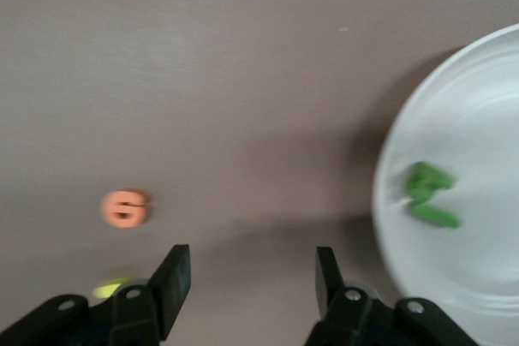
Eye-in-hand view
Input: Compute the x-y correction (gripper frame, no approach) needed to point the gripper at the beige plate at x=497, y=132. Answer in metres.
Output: Go 0.152 metres right and 0.060 metres up.
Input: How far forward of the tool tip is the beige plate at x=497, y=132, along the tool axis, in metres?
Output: 0.051 metres along the approach axis.
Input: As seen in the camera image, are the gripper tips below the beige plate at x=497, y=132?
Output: Yes.
